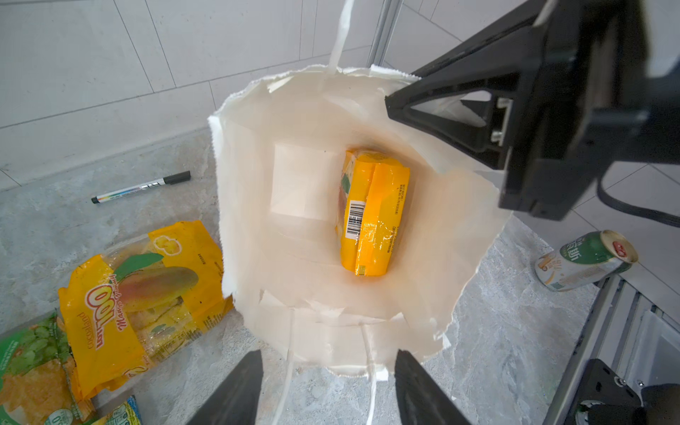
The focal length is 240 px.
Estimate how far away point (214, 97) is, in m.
0.492
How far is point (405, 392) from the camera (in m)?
0.081
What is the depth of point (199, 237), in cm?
32.6
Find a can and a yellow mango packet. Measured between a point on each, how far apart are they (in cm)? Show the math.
Can: at (600, 254), depth ~ 35.4 cm
Yellow mango packet: at (140, 301), depth ~ 26.3 cm
Offset in the image plane ~ 61.5 cm
Depth offset = 35.4 - 26.3 = 9.1 cm
Total distance = sqrt(offset in the image plane**2 + depth offset**2) = sqrt(61.5**2 + 9.1**2) = 62.2 cm
